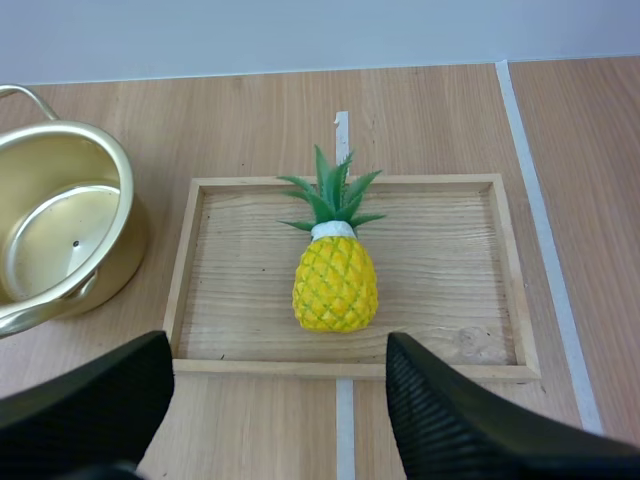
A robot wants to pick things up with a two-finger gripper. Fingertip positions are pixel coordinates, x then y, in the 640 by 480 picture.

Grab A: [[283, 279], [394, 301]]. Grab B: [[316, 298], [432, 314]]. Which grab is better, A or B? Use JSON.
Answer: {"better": "A", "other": "finger_hits_object"}

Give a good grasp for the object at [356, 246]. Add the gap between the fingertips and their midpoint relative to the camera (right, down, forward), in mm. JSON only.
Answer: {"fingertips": [[295, 240], [386, 248]], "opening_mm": 66, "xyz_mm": [13, 0, 277]}

